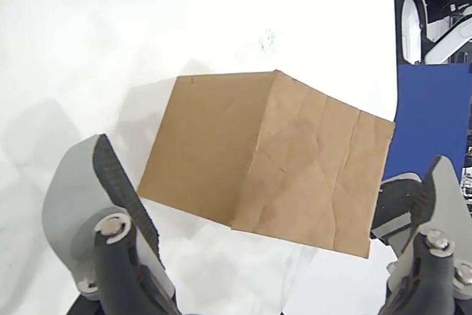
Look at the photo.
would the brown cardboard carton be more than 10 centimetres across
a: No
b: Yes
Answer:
a
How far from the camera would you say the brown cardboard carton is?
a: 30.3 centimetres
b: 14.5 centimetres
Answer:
b
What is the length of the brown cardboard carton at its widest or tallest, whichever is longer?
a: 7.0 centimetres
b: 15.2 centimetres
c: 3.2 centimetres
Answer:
b
